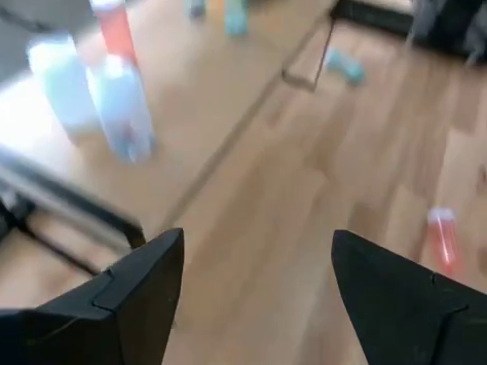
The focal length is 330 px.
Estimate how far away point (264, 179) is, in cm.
41.4
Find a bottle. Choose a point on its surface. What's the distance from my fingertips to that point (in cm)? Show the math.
Where the fingertips would meet: pixel (265, 245), depth ≈ 11.0 cm
Bottle: pixel (58, 67), depth ≈ 21.1 cm
Ahead = object depth - fingertip depth = 21.1 - 11.0 = 10.1 cm
Right of the fingertips ≈ -12.3 cm
Down from the fingertips ≈ -9.6 cm
Distance = √(ahead² + right² + down²) = √(10.1² + (-12.3)² + (-9.6)²) = 18.6 cm
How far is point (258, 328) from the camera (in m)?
0.313
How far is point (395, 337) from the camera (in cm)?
7.5
